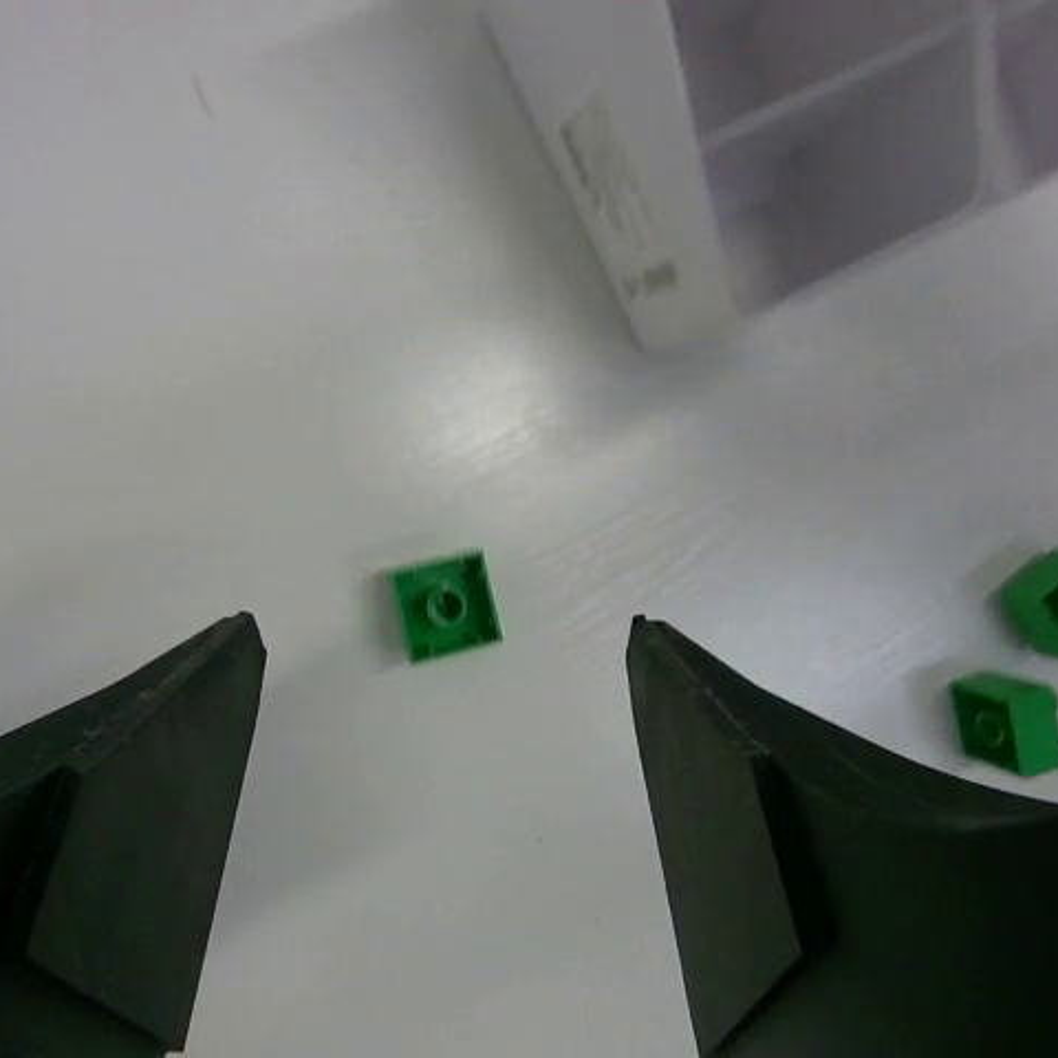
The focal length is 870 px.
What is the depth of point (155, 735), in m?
0.103
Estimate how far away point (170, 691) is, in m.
0.108
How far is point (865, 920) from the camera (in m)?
0.060
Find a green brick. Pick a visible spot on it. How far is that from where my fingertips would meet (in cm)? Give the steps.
Where the fingertips would meet: at (440, 637), depth ~ 14.9 cm
Green brick: at (1008, 717), depth ~ 31.4 cm
Ahead = object depth - fingertip depth = 31.4 - 14.9 = 16.5 cm
Right of the fingertips ~ 20.1 cm
Down from the fingertips ~ 5.0 cm
Straight-line distance = sqrt(ahead**2 + right**2 + down**2) = sqrt(16.5**2 + 20.1**2 + 5.0**2) = 26.5 cm
